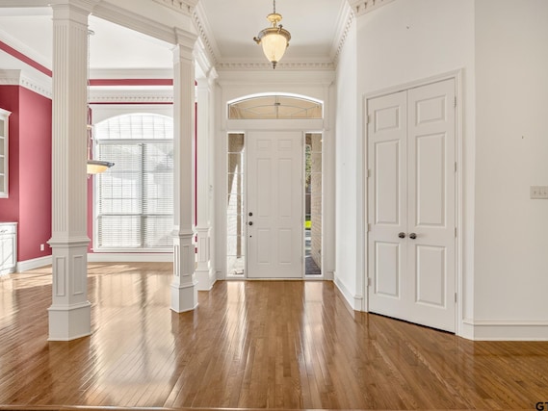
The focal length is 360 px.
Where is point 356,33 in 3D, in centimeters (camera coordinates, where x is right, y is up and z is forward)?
(102, 213, 444)

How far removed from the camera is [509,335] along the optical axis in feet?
11.1

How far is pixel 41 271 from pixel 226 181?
3803 mm

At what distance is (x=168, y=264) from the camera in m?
7.60

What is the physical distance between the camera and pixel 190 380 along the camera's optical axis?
258 centimetres

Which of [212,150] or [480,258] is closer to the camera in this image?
[480,258]

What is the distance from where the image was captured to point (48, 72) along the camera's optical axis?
256 inches

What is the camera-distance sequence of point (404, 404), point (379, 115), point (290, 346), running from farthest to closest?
1. point (379, 115)
2. point (290, 346)
3. point (404, 404)

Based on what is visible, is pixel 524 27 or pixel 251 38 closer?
pixel 524 27

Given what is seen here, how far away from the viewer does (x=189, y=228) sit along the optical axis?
4453 mm

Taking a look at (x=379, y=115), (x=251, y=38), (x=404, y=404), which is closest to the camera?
(x=404, y=404)

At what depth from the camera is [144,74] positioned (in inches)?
268

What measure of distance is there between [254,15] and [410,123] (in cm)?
256

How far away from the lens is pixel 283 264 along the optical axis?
20.3 feet

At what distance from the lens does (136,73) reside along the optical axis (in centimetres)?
680

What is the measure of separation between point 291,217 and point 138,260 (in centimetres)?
376

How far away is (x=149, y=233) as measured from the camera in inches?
310

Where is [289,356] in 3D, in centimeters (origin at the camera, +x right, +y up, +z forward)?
(13, -125, 299)

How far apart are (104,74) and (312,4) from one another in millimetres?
4325

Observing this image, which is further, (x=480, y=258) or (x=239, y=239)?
(x=239, y=239)

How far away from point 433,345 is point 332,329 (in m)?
0.94

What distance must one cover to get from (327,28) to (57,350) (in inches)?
199

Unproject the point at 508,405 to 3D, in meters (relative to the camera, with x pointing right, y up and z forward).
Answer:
(1.48, -1.26, 2.26)
